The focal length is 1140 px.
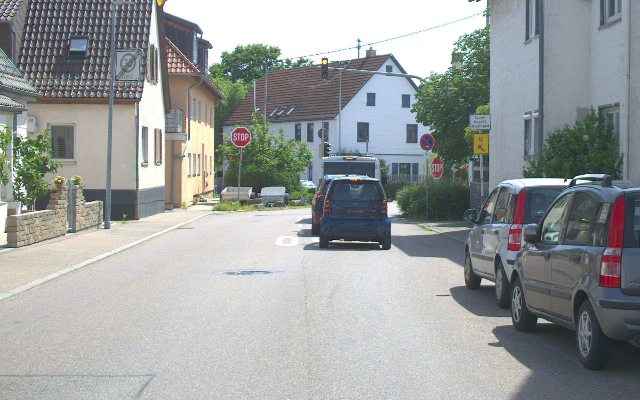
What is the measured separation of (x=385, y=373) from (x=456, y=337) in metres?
2.25

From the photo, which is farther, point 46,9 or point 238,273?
point 46,9

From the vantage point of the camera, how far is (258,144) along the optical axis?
51.4 metres

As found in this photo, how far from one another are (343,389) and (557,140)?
17165 mm

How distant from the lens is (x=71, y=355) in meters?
9.70

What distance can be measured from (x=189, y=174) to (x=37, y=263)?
106 ft

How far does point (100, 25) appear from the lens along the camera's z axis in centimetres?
3870

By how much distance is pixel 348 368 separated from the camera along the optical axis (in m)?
9.03

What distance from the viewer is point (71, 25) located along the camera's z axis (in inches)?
1521

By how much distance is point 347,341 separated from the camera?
10551mm

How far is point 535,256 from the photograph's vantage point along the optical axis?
11.0 metres

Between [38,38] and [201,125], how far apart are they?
1809 cm

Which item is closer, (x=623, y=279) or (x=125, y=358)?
(x=623, y=279)

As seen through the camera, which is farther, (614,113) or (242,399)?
(614,113)

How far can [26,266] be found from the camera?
60.4ft

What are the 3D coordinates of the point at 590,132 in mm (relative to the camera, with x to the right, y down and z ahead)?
(5639, -1304, 23617)

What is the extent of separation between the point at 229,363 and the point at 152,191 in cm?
2948

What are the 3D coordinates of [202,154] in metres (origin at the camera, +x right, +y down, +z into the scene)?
(-5.64, -2.04, 56.02)

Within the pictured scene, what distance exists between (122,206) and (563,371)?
2896 cm

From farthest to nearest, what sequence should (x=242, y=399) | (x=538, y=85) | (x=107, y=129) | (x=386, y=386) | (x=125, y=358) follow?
(x=107, y=129), (x=538, y=85), (x=125, y=358), (x=386, y=386), (x=242, y=399)

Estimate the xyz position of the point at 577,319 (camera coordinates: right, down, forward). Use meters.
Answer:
(2.16, 1.02, 9.49)

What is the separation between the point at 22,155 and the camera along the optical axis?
27.9m

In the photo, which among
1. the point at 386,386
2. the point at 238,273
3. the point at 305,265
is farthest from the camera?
the point at 305,265
